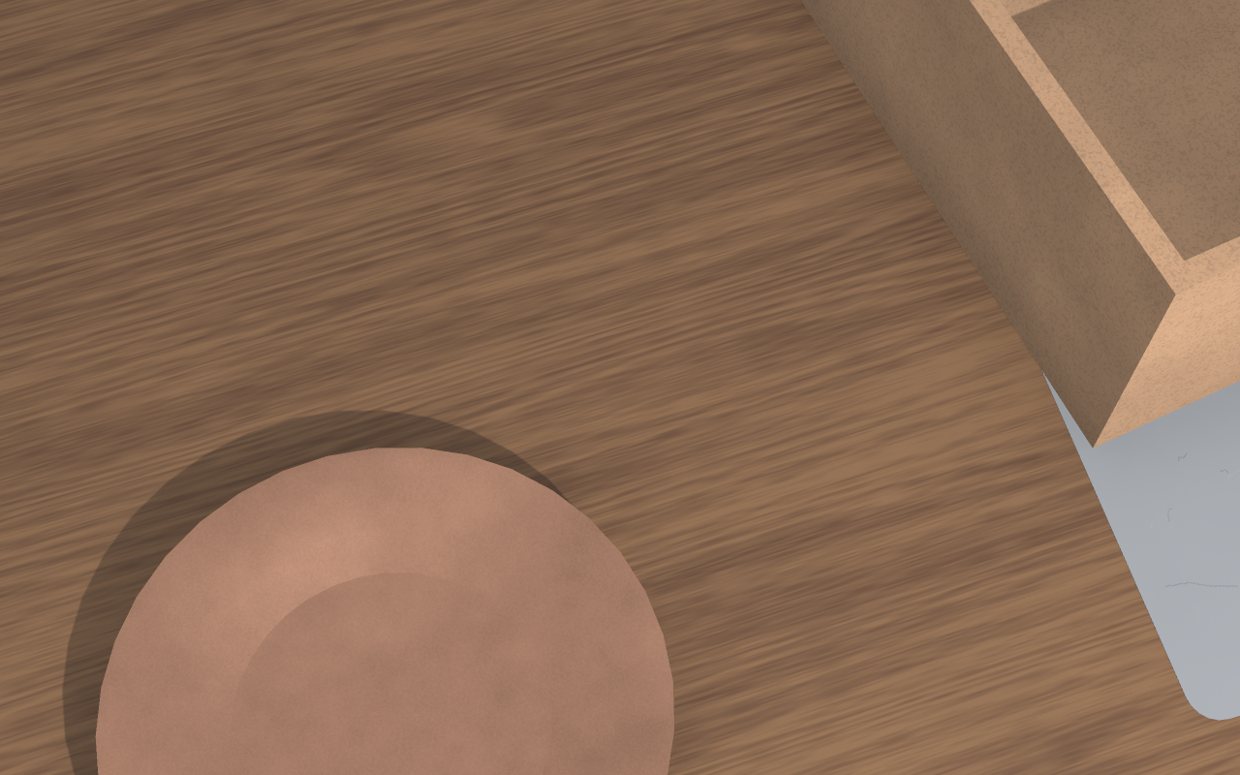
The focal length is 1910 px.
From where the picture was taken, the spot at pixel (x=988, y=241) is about 29.4 inches away.
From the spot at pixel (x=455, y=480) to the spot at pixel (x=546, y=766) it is 4.4 inches.
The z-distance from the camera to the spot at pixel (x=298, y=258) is 30.3 inches.
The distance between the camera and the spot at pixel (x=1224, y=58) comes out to 32.0 inches.
